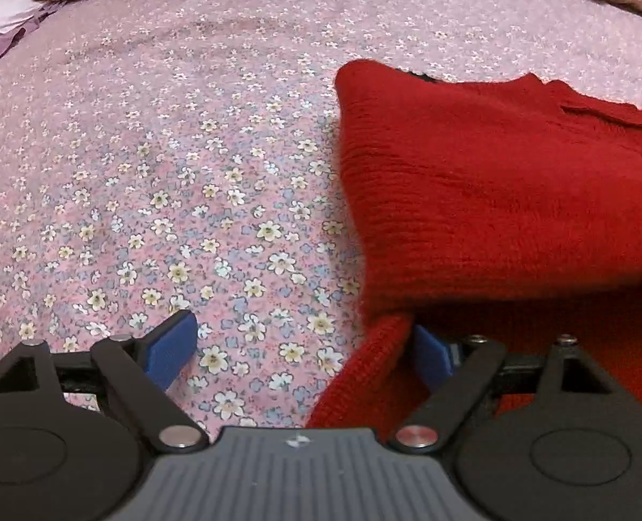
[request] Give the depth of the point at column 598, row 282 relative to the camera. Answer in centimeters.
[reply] approximately 12 cm
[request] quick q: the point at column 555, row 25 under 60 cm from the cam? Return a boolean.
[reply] true
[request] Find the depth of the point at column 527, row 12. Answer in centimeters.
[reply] approximately 38 cm
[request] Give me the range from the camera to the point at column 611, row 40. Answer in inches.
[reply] approximately 14 in
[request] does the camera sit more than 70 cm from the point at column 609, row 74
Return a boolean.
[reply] false
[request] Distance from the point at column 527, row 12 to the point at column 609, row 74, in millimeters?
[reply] approximately 151 mm
